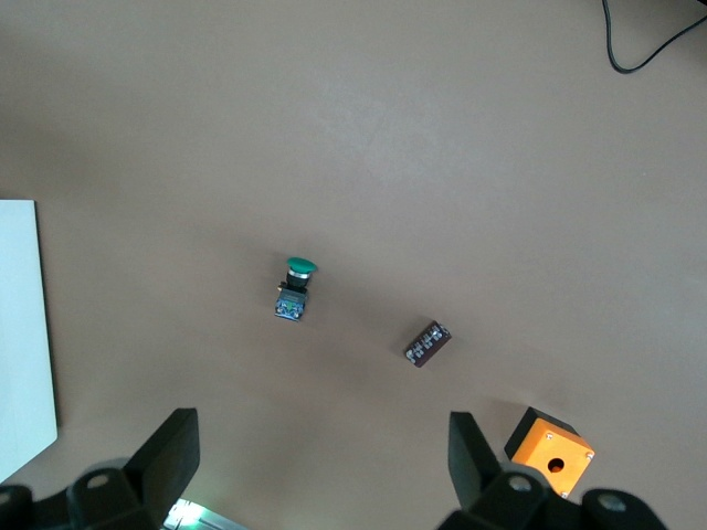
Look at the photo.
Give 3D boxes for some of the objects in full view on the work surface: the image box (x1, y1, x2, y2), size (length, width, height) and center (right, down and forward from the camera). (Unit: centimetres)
1. metal device with green light: [275, 257, 317, 321], [8.0, 3.8, 3.2], [-7.6, 3.1, 57.2] cm
2. black terminal block: [405, 321, 452, 368], [6.4, 2.8, 2.8], [9.8, 10.4, 57.8] cm

